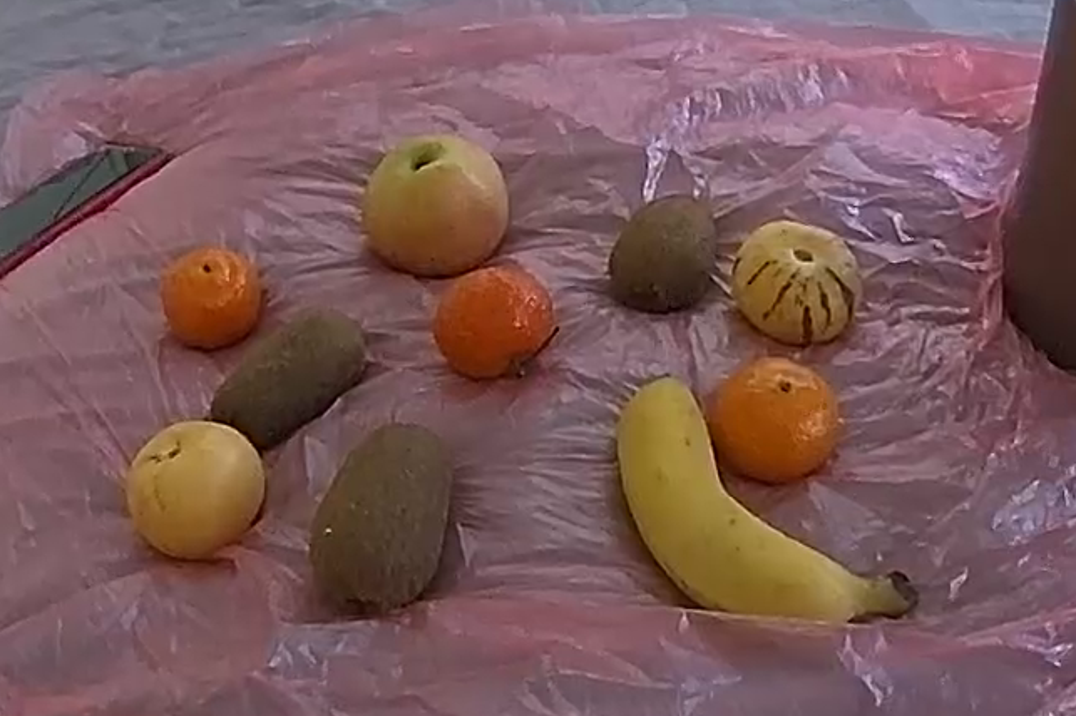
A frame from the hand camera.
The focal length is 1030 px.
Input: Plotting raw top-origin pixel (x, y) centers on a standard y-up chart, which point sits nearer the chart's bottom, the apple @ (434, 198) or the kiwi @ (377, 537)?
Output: the apple
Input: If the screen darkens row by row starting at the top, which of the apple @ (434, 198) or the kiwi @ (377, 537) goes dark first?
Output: the apple
